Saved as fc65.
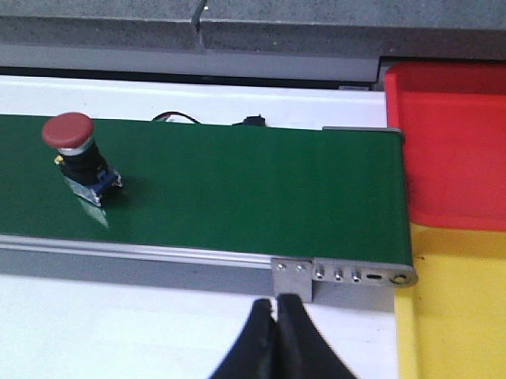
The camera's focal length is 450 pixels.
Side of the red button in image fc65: left.
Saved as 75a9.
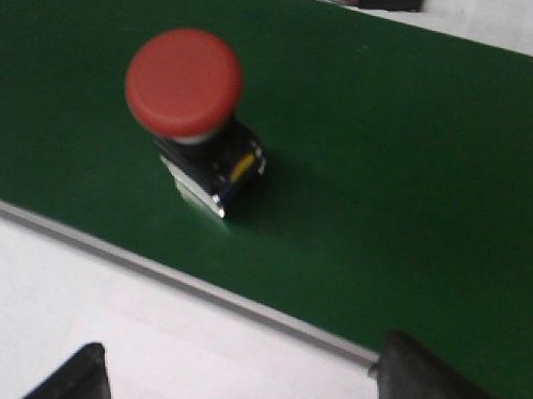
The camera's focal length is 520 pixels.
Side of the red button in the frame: left.
